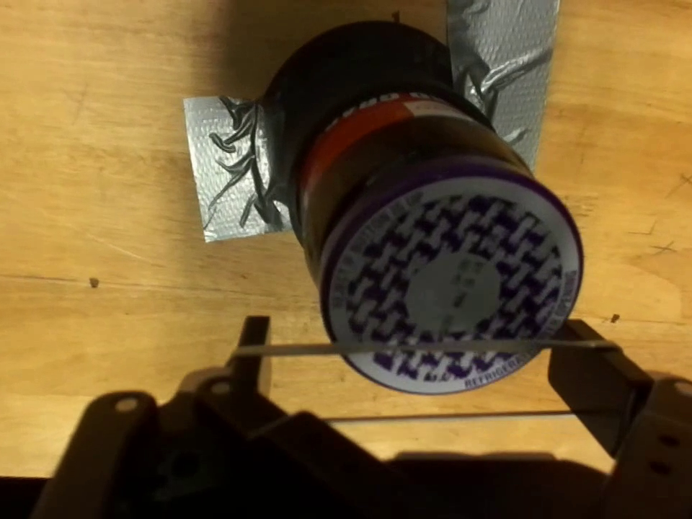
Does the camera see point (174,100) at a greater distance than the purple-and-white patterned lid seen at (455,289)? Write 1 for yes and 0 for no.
1

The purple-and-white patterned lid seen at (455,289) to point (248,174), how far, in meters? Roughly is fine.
~0.14 meters

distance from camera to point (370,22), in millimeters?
I'd say 224 millimeters.

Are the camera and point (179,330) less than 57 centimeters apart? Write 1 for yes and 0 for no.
1

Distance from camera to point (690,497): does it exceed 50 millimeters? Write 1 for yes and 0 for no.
1

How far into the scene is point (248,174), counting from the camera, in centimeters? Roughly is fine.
25 centimeters.

